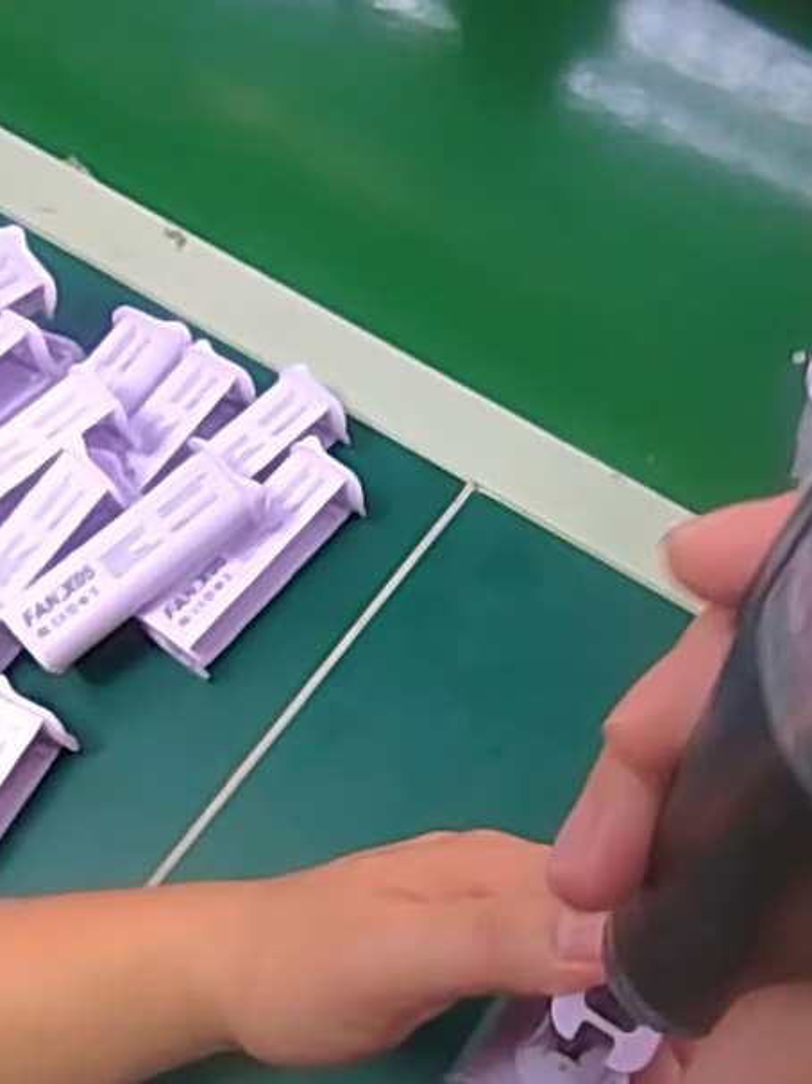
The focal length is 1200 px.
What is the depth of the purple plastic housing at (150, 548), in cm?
45.2
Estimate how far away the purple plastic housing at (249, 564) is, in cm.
48.0
